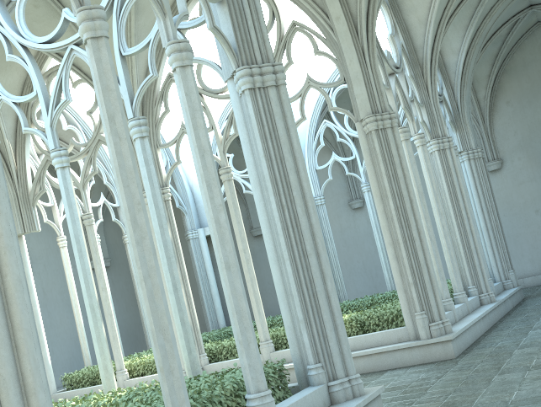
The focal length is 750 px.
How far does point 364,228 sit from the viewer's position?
25832mm

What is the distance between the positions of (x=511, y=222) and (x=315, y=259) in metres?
17.3

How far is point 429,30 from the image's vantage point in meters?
16.4

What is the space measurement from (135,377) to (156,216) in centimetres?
719

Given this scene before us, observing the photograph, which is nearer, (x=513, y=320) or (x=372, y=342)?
(x=372, y=342)

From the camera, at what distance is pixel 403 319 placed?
508 inches

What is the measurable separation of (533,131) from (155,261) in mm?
20375

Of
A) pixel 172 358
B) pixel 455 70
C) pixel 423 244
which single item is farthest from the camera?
pixel 455 70

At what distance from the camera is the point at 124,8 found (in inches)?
358

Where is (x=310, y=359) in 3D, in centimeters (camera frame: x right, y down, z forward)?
(42, 163, 778)

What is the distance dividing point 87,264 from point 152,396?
2400 mm

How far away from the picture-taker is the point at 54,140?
9565 millimetres

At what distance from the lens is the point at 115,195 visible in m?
20.0

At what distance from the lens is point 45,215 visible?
56.5 ft

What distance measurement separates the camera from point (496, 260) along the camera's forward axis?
19.4 m

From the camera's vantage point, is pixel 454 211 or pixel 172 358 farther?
pixel 454 211

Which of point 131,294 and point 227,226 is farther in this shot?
point 131,294

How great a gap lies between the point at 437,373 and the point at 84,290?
5033 mm

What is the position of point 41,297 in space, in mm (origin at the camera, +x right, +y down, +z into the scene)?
(-6971, 2840, 22262)

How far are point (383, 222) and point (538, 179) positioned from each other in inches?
506

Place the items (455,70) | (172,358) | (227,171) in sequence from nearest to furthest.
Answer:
(172,358) → (227,171) → (455,70)

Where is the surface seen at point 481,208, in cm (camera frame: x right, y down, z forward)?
(542, 14, 1958)

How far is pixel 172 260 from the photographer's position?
887 cm
